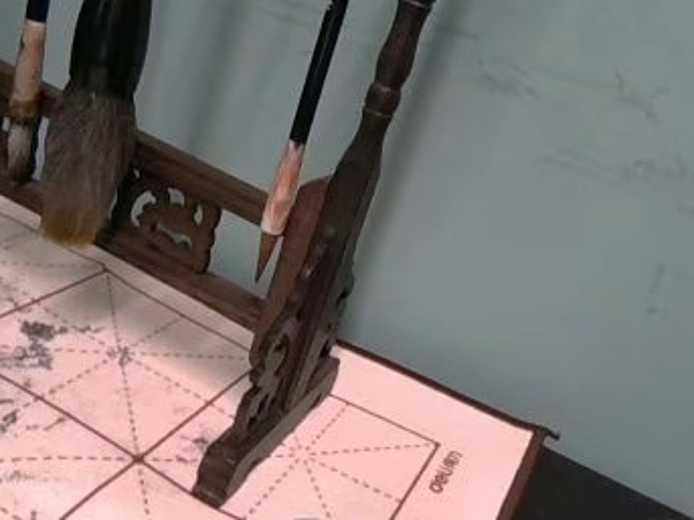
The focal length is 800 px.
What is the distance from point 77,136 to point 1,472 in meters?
0.127

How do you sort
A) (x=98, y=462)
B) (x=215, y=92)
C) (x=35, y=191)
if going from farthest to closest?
(x=215, y=92)
(x=35, y=191)
(x=98, y=462)

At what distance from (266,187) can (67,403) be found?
162 millimetres

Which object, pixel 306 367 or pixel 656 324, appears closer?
pixel 306 367

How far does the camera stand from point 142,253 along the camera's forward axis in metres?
0.352

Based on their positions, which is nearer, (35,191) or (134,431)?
(134,431)

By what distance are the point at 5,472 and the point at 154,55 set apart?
0.786 feet

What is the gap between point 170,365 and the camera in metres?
0.386

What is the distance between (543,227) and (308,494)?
172mm

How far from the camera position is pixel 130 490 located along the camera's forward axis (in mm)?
311

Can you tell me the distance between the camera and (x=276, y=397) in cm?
32.8

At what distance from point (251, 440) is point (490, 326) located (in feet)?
0.502

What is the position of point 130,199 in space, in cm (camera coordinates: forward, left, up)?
(35.2, 9.1, 2.5)

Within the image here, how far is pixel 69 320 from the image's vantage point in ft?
1.289

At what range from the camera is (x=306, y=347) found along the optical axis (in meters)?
0.325

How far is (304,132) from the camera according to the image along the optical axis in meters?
0.295

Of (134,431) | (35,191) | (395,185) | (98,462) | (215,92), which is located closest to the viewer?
(98,462)

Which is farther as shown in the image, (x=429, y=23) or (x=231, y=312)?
(x=429, y=23)

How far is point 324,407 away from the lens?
0.389 meters

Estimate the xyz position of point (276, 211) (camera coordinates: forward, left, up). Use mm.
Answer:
(307, 26, 18)

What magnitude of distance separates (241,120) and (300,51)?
5.1cm

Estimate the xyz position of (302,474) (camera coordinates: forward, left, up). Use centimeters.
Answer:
(34.3, 1.9, -9.2)

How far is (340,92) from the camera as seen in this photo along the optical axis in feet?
1.361
